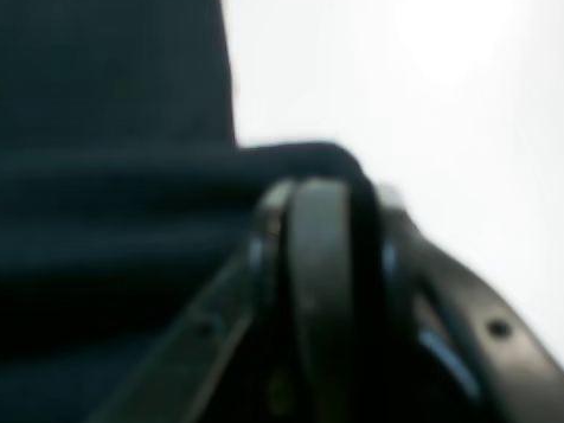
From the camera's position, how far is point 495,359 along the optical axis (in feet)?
0.242

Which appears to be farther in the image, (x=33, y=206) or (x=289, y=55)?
(x=289, y=55)

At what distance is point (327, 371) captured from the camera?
0.320 feet

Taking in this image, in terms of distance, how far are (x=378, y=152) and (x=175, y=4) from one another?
0.280 ft

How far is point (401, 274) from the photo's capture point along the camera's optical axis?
9.4 centimetres

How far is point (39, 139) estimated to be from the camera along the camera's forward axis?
19.7 centimetres

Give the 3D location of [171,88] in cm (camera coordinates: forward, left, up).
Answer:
(20.6, 3.2, 3.6)

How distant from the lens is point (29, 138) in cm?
19.8

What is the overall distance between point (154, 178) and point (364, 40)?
3.87 inches

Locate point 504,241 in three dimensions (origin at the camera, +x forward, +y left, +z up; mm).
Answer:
(191, -68, -9)

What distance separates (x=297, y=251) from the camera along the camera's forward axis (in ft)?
0.334

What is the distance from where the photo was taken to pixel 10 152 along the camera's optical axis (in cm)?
19.5

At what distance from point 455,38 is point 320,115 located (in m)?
0.060

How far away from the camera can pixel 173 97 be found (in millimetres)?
204

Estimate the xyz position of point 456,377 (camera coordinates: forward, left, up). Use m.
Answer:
(0.076, -0.022, -0.020)

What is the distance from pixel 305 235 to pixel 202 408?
0.039 meters

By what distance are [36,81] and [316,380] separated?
0.491ft

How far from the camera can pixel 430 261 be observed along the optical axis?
3.73 inches
